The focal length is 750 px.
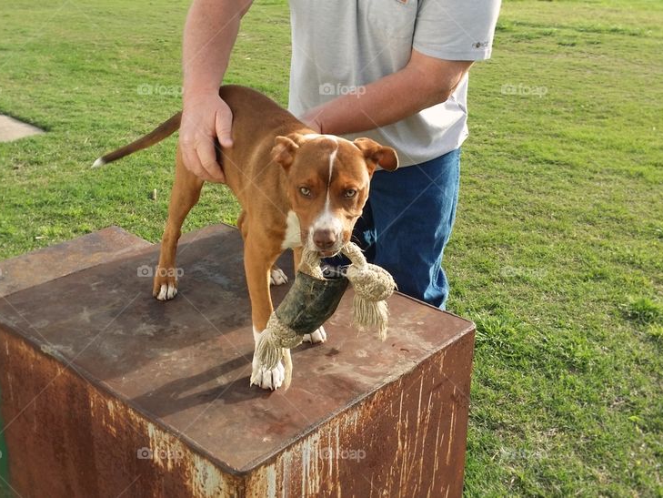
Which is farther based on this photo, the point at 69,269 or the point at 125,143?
the point at 125,143

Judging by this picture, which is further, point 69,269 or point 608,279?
point 608,279

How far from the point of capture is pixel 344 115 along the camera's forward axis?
8.43 feet

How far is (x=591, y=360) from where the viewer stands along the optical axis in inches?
174

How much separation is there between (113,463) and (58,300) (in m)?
0.81

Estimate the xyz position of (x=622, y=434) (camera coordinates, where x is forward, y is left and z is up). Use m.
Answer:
(3.83, -1.47, -0.94)

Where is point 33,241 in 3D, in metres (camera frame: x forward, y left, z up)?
(5.69, 2.26, 0.06)

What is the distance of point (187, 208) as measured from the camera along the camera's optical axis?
311cm

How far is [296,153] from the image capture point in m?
2.27

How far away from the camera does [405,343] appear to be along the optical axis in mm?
2661

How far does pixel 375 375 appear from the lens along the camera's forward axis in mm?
2468

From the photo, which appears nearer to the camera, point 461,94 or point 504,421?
point 461,94

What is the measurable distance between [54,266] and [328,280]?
6.98ft

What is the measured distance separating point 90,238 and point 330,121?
1.96m

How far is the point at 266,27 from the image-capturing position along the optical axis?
14.6 m

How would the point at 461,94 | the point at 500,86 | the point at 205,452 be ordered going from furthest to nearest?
the point at 500,86, the point at 461,94, the point at 205,452

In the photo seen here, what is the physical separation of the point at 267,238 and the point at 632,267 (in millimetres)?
4060

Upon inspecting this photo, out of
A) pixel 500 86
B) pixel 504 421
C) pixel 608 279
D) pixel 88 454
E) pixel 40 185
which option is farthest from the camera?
pixel 500 86

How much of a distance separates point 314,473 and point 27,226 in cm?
450

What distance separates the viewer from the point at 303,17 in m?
2.90

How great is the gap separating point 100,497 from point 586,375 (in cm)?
283

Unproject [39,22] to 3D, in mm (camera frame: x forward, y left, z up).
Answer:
(14753, 5745, 4456)

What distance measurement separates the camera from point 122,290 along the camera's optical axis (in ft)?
10.2
